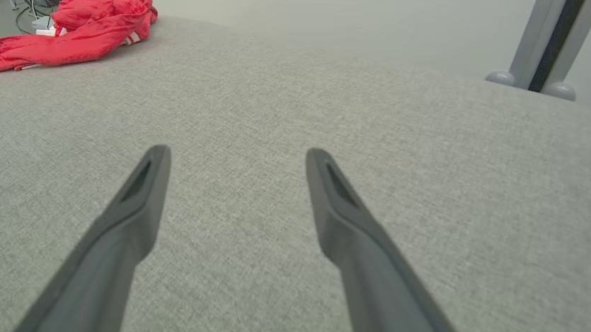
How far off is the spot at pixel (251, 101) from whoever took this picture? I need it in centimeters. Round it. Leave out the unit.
27

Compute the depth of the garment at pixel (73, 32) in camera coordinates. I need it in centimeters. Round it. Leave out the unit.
35

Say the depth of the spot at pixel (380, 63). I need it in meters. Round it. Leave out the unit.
0.35

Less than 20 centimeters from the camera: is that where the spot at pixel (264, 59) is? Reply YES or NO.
NO.

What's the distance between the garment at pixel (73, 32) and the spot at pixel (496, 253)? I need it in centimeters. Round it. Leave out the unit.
43

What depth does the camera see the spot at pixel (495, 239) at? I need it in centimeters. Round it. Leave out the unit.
18

